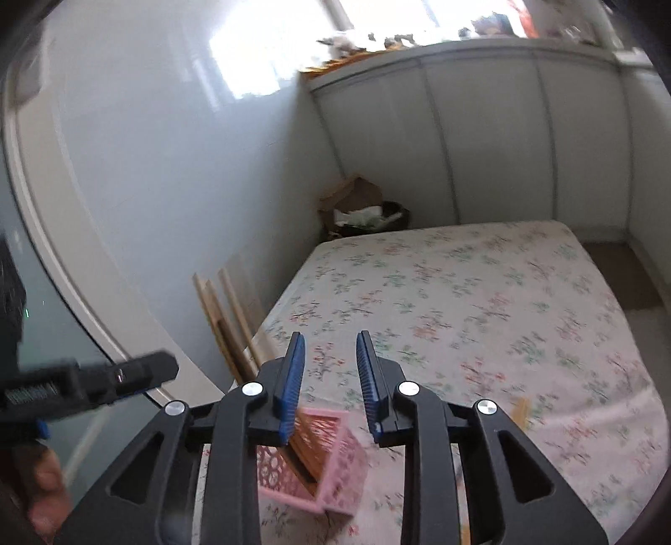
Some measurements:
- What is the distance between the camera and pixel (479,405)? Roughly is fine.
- 6 centimeters, roughly.
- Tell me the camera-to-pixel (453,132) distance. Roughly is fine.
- Roughly 67 centimeters from the viewpoint.
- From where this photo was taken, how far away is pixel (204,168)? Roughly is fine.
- Estimated at 45 centimeters.
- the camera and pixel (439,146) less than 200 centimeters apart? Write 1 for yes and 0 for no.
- 1
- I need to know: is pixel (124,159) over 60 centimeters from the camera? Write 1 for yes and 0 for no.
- 0
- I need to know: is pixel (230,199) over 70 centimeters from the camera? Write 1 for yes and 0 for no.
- 0
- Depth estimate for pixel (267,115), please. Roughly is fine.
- 60 centimeters.
